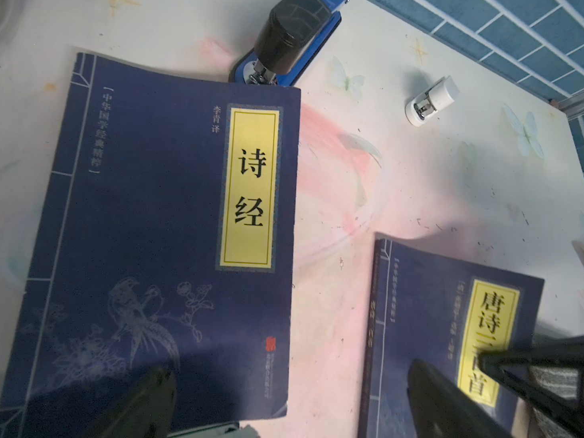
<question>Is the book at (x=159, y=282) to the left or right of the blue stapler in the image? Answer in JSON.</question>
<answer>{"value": "left"}</answer>
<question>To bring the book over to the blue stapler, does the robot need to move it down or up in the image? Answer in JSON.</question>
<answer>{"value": "up"}</answer>
